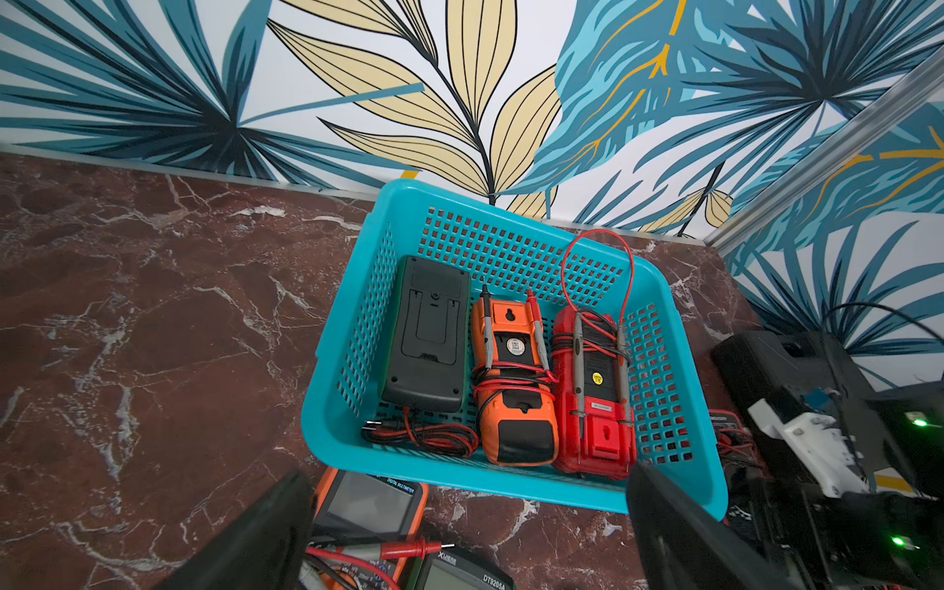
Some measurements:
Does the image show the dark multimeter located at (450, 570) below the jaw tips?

Yes.

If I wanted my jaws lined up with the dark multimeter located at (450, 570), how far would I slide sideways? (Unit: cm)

Best guess: 1.6 cm to the left.

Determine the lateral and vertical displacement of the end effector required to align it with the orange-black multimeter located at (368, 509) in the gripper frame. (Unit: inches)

To line the gripper up with the orange-black multimeter located at (368, 509) in its own frame, it should move 3.1 in to the left and 6.4 in down.

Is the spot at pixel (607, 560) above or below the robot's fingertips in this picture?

In the picture, the spot at pixel (607, 560) is below the robot's fingertips.

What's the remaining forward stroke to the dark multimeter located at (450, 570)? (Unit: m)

About 0.079 m.

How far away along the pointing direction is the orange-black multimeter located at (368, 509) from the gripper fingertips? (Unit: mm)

93 mm along the approach axis.

